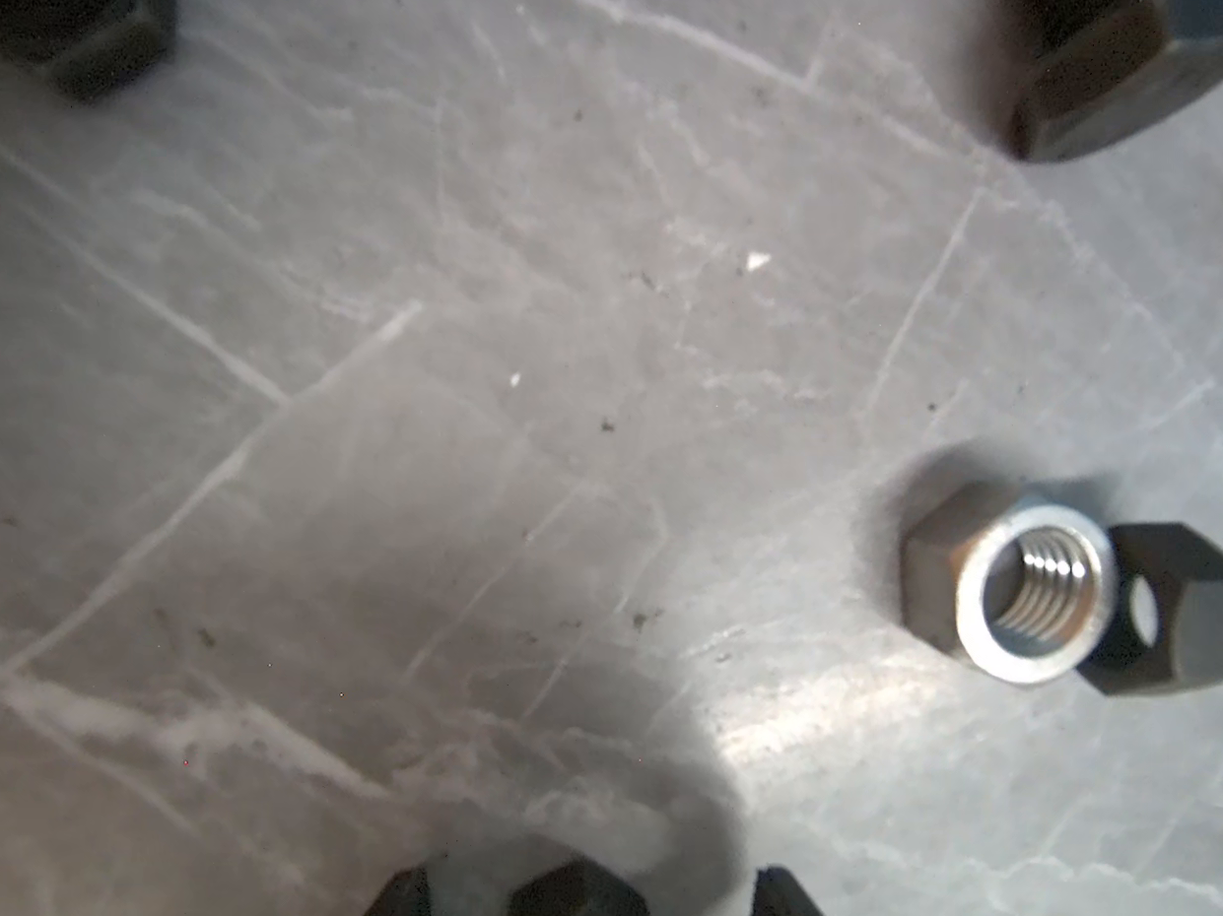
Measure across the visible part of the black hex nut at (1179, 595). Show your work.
Physical size ≈ 2.1 cm
Edges: (1158, 694), (1193, 531)
Apparent size = √((1193 − 1158)² + (694 − 531)²) = 167 px
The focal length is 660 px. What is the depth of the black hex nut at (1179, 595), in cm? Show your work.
Distance from the camera = focal length × physical size ÷ apparent size = 660 × 2.1 ÷ 167 = 8.3 cm
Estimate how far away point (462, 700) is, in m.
0.09
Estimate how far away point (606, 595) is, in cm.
9.5
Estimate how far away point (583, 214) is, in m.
0.09
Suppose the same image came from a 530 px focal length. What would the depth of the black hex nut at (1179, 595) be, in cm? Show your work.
Distance from the camera = focal length × physical size ÷ apparent size = 530 × 2.1 ÷ 167 = 6.7 cm
